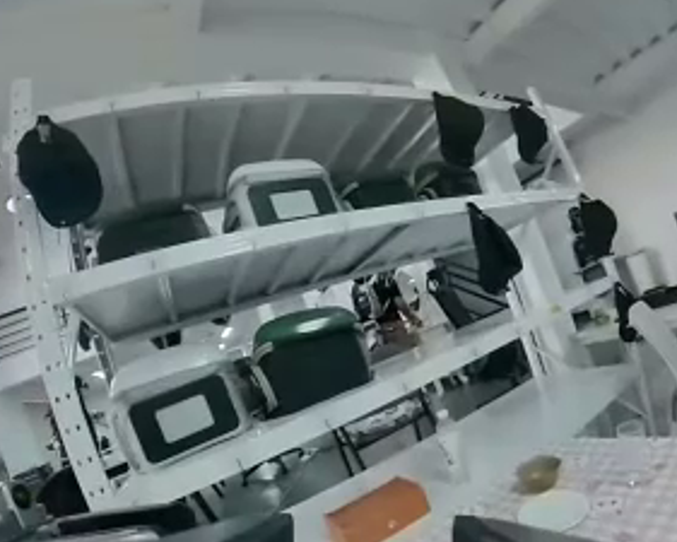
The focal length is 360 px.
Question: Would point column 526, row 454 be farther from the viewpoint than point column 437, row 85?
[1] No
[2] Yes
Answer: [1]

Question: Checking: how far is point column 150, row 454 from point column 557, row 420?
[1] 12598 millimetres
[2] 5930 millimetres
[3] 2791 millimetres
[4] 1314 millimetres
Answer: [4]

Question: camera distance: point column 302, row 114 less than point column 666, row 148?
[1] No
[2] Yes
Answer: [2]

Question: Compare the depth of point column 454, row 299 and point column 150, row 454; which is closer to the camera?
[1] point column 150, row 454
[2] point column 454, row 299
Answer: [1]

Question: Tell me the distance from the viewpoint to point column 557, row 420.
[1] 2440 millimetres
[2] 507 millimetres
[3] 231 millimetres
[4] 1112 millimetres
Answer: [4]

